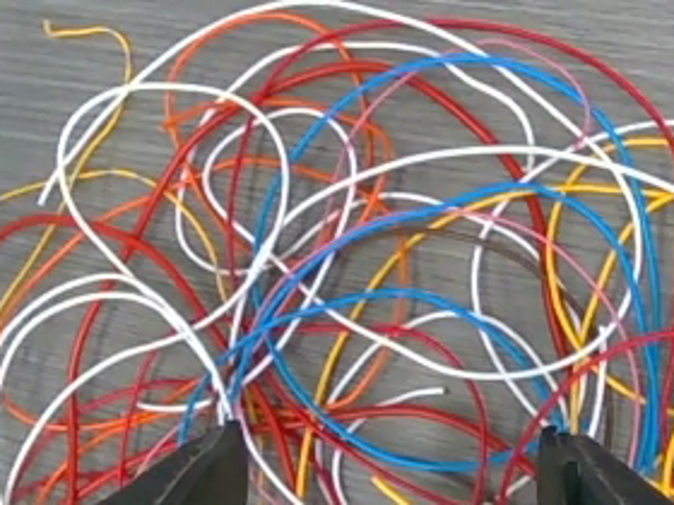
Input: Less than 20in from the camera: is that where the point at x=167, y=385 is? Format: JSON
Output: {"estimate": true}
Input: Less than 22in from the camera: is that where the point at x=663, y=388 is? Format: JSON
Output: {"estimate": true}
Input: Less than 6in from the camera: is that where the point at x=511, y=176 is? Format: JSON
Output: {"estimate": false}
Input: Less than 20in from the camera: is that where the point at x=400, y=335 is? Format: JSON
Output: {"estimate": true}
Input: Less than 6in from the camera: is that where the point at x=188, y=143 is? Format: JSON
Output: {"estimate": false}
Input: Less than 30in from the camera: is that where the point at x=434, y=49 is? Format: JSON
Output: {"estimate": true}
